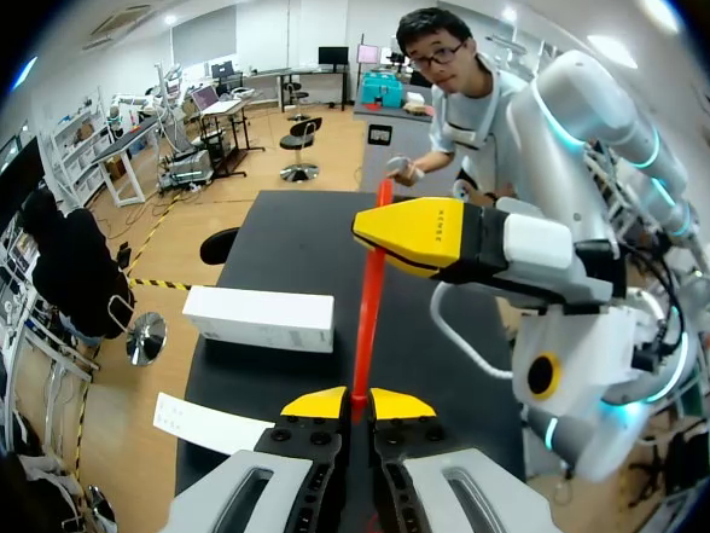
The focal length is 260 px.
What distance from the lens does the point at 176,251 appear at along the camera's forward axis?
5.417ft

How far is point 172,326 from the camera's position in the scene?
1.26m

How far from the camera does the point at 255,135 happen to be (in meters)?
3.05

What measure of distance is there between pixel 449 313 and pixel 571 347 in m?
0.47

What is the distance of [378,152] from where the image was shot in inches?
65.79

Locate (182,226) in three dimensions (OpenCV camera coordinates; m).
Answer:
(-1.490, -0.363, 1.840)

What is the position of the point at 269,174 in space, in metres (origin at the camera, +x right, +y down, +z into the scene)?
(-0.860, -0.932, 2.374)

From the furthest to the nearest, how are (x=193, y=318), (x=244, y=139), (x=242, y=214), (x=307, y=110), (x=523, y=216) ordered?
(x=307, y=110), (x=244, y=139), (x=242, y=214), (x=193, y=318), (x=523, y=216)

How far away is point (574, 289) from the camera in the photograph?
0.09 meters

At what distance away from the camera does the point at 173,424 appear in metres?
0.26

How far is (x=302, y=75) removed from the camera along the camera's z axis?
351.5 centimetres

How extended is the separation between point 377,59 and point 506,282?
4638 millimetres

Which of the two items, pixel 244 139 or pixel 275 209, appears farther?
pixel 244 139

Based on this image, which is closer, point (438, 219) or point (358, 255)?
point (438, 219)

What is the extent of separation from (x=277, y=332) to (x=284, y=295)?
65 mm

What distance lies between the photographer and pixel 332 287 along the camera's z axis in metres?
0.57

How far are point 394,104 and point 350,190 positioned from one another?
90.1cm

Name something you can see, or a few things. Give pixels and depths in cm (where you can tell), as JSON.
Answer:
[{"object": "long white box", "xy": [262, 320], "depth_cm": 38.9}, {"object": "thin red tape", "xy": [368, 308]}, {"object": "white sheet", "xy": [207, 422], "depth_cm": 27.3}]
